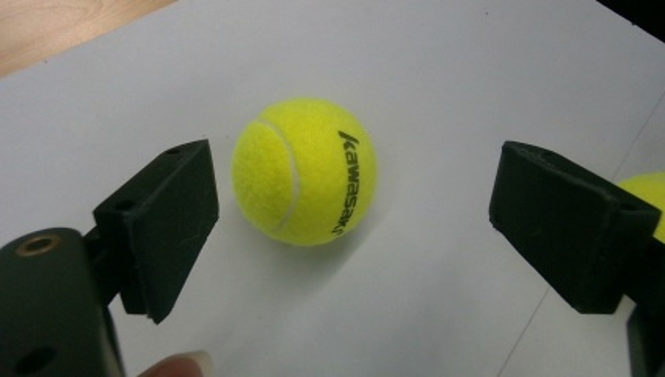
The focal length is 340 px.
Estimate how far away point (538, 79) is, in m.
0.263
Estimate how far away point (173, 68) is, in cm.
21.3
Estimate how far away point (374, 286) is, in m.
0.173
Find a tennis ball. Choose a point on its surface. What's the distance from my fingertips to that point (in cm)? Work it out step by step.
Where the fingertips would meet: at (347, 173), depth ≈ 10.8 cm
Tennis ball: at (303, 165), depth ≈ 12.9 cm
Ahead = object depth - fingertip depth = 12.9 - 10.8 = 2.1 cm
Right of the fingertips ≈ -1.6 cm
Down from the fingertips ≈ -0.4 cm
Distance = √(ahead² + right² + down²) = √(2.1² + (-1.6)² + (-0.4)²) = 2.7 cm
